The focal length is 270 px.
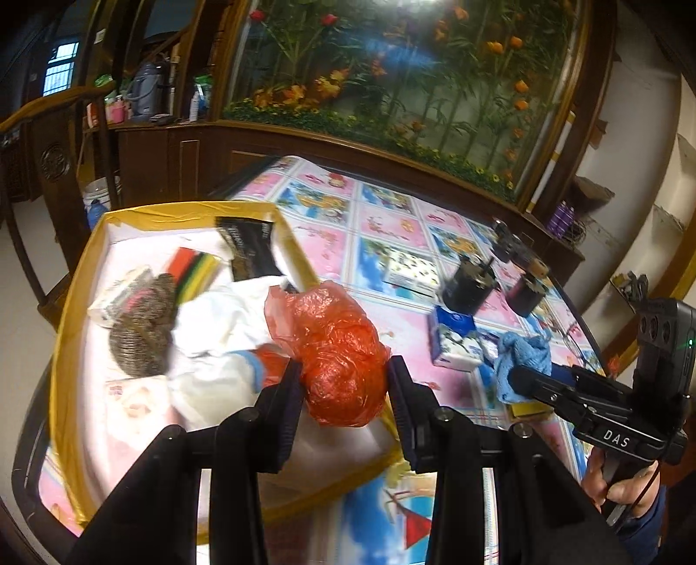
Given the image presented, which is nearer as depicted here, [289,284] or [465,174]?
[289,284]

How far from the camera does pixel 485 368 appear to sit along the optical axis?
280mm

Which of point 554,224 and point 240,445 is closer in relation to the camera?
point 240,445

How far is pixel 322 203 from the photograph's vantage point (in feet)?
1.598

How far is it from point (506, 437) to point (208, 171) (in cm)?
162.4

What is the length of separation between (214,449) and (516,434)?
9.1 cm

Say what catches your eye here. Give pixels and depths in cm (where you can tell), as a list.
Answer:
- striped sponge [194, 270]: 23.2 cm
- yellow-rimmed box [74, 313]
- crumpled red plastic bag [337, 352]: 10.5 cm
- white cloth [222, 326]: 18.8 cm
- black packet [248, 250]: 24.8 cm
- wooden cabinet [183, 152]: 108.7 cm

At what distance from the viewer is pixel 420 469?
2.60 inches

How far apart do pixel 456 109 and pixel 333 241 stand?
50.69 inches

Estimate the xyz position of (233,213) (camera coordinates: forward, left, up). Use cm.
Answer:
(30.7, 14.4, 10.1)

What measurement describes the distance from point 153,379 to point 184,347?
40 millimetres

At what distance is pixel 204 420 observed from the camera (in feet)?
0.400

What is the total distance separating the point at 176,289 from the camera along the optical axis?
0.673 ft

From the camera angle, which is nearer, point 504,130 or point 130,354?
point 130,354

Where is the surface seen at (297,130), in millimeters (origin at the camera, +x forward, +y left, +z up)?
(1149, 249, 815)

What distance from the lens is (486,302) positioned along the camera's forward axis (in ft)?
1.280

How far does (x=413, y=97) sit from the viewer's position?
1.071 m

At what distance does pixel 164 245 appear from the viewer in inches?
10.25
